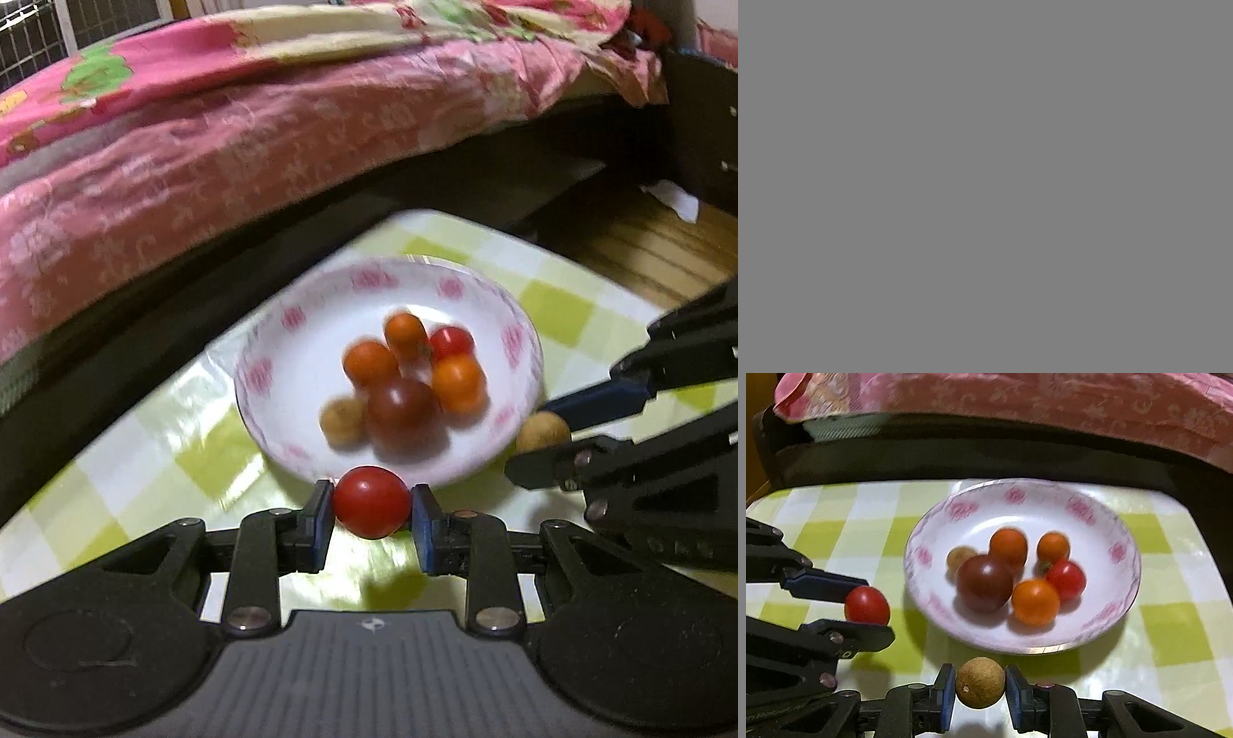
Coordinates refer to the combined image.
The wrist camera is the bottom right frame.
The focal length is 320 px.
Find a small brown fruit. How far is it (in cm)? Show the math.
Location: (960, 557)
Endpoints: (947, 570), (968, 547)
Apparent size = √((968 − 947)² + (570 − 547)²) = 31 px
True size ≈ 2.4 cm
Distance from the camera = focal length × true size ÷ apparent size = 320 × 2.4 ÷ 31 = 24.8 cm
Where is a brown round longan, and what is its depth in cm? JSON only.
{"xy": [980, 682], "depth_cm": 12.9}
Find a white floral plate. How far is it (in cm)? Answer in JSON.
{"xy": [1119, 550], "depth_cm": 23.9}
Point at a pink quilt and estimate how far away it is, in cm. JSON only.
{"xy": [1024, 383], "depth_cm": 26.8}
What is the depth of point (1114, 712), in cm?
7.8
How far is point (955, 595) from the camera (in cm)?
24.1
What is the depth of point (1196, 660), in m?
0.20
